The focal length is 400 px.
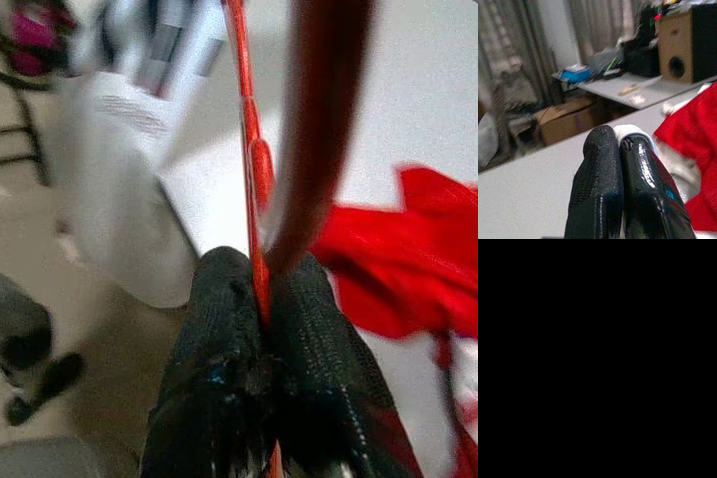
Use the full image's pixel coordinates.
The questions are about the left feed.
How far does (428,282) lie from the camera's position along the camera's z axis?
0.268 m

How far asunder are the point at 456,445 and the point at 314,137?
0.878 feet

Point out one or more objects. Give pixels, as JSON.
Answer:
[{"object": "red hanger", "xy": [251, 151]}]

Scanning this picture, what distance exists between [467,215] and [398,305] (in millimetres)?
93

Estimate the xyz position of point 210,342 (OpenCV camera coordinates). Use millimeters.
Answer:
(-4, 16, 60)

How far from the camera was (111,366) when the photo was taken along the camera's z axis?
35.16 inches

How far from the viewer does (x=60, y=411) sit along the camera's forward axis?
83.3 centimetres

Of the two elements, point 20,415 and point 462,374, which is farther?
point 20,415

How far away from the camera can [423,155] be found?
0.424 m

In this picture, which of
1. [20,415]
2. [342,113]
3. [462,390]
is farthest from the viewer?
[20,415]

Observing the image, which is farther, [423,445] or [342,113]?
[423,445]

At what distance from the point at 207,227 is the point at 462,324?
0.635 feet

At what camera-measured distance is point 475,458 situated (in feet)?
0.752

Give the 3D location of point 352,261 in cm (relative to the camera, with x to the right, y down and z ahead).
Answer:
(8.2, 1.6, 28.9)

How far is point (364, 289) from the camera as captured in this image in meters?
0.291

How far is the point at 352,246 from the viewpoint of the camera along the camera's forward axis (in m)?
0.289

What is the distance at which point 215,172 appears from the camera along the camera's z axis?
0.363 meters

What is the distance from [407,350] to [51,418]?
0.799 m
